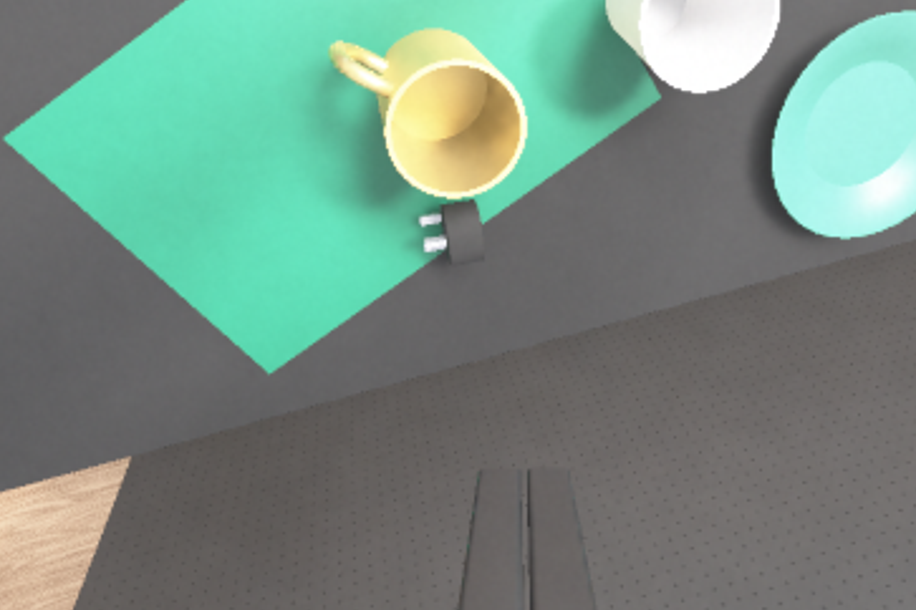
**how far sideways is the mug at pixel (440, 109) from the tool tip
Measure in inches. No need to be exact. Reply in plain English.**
To be in line with the mug at pixel (440, 109), the fingertips should slide 2 inches to the left.

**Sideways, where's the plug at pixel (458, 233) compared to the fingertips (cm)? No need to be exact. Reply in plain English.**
Lining my fingers up with the plug at pixel (458, 233) takes a sideways move of 4 centimeters to the left.

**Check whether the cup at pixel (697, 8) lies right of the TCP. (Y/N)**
Y

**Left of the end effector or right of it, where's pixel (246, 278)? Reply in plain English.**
With the gripper as reference, pixel (246, 278) sits to the left.

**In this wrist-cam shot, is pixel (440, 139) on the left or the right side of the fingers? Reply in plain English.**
From the hand's current position, pixel (440, 139) is to the left.

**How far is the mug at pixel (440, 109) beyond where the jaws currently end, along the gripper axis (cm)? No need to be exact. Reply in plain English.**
In the pointing direction, the distance still to close between the jaws and the mug at pixel (440, 109) is 39 centimeters.

